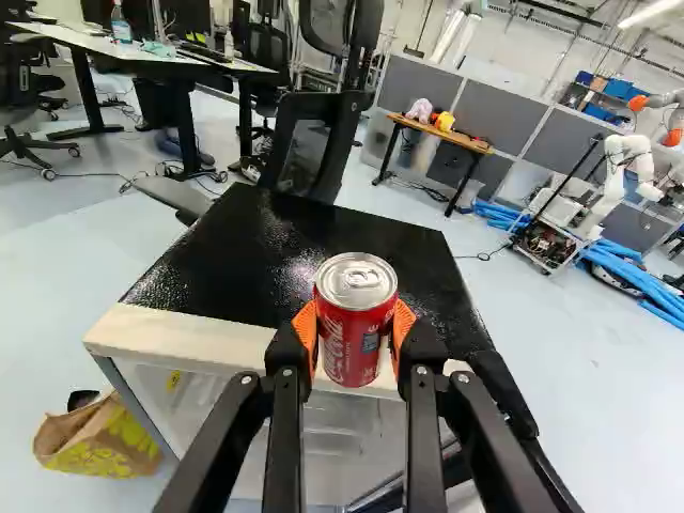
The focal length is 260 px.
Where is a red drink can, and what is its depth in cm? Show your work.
Location: (355, 322)
Endpoints: (319, 320), (389, 320)
Apparent size = 389 − 319 = 70 px
True size ≈ 4.7 cm
Distance from the camera = focal length × true size ÷ apparent size = 260 × 4.7 ÷ 70 = 17.5 cm
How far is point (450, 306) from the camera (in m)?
0.40
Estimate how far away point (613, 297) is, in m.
2.39
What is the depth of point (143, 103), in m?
2.55
